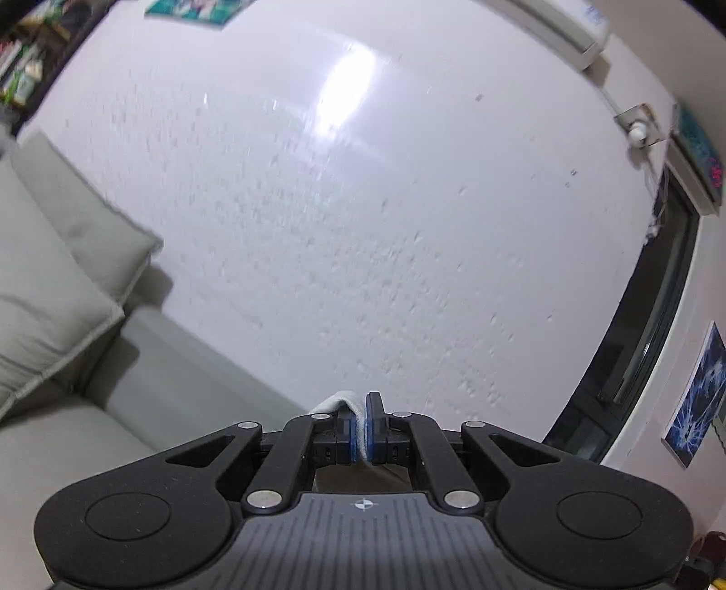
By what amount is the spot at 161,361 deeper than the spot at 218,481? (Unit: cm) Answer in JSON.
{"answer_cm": 67.9}

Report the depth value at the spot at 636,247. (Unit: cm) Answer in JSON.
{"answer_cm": 93.4}

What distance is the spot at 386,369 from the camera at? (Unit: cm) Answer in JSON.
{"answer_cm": 91.0}

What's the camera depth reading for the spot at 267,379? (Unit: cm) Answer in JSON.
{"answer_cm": 89.5}

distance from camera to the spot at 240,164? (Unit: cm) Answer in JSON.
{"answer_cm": 83.8}

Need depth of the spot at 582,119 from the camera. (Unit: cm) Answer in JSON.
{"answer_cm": 88.3}

